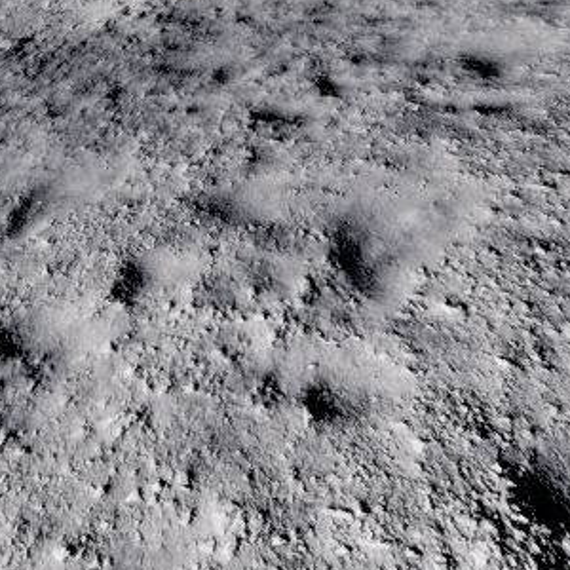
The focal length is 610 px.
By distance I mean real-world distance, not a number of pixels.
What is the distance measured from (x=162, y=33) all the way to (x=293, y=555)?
40.5 feet

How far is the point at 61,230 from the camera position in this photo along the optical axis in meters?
6.34

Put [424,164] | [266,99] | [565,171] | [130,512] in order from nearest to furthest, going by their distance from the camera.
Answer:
[130,512], [565,171], [424,164], [266,99]

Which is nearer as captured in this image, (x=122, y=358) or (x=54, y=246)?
(x=122, y=358)

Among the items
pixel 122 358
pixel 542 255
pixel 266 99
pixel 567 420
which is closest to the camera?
pixel 567 420

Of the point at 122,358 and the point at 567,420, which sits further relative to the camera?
the point at 122,358

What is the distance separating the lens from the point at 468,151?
5.69 m

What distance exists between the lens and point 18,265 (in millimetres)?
6009

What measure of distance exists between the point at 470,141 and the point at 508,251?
6.08 feet

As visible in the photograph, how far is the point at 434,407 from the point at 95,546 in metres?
1.93

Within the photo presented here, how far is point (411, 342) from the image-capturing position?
3.98 meters

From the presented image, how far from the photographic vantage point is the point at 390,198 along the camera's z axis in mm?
5343

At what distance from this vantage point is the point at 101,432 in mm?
4098

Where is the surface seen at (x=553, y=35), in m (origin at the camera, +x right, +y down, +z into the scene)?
(3.64, -3.36, 7.67)

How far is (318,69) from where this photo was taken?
866 cm

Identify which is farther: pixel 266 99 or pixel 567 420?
pixel 266 99

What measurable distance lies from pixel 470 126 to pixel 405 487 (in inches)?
161

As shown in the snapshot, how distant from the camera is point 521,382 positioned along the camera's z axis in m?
3.54

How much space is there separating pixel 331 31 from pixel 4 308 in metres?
7.45

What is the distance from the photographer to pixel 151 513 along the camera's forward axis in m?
3.56

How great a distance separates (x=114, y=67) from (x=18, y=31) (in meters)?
8.08

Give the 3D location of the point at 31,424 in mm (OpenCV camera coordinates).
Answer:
(-1676, 878, 4301)

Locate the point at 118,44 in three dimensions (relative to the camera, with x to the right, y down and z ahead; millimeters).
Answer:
(-3734, -5399, 12921)
